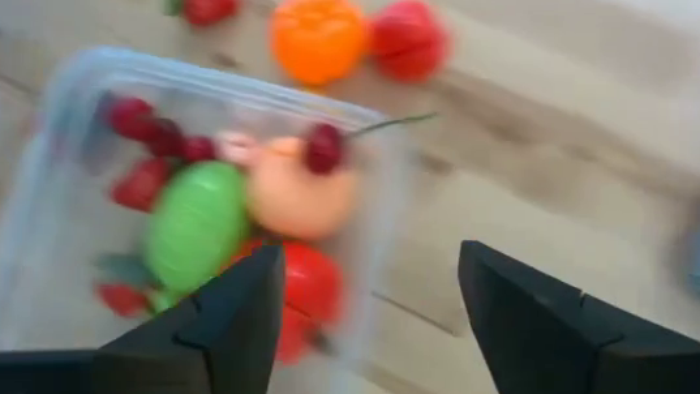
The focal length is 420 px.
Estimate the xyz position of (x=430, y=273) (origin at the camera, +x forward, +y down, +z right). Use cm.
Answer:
(24.6, 4.4, 4.6)

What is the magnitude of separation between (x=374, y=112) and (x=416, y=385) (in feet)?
0.52

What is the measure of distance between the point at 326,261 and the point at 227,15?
0.17 m

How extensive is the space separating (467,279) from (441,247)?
14.6 centimetres

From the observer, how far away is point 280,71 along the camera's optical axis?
0.26 m

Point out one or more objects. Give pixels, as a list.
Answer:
- clear tupperware (72, 161)

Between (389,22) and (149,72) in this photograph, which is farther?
(149,72)

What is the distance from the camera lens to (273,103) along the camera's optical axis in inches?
10.19

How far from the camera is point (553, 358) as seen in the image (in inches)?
2.81

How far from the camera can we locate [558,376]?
7.0 cm

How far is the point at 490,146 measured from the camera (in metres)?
0.25

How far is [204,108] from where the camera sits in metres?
0.26

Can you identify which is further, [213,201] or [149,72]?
[149,72]

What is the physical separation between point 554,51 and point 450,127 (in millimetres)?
79

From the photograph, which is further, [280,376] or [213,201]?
[280,376]

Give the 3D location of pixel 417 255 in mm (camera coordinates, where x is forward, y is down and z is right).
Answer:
(248, 33, 39)

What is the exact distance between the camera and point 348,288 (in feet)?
0.81

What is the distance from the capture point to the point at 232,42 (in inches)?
10.38
